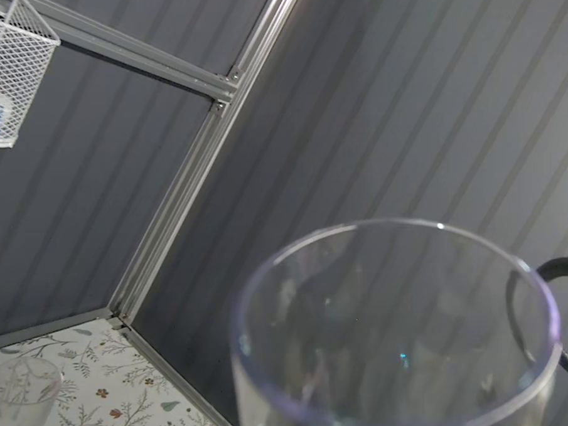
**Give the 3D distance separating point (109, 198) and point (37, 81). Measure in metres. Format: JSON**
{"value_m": 0.348}

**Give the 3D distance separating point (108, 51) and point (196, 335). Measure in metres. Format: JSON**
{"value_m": 0.511}

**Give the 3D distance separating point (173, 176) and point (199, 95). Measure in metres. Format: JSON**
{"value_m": 0.162}

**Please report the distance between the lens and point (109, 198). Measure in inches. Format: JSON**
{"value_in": 31.1}

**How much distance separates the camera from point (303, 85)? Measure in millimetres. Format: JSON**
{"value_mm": 773}

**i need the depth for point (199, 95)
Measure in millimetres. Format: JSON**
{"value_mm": 797}

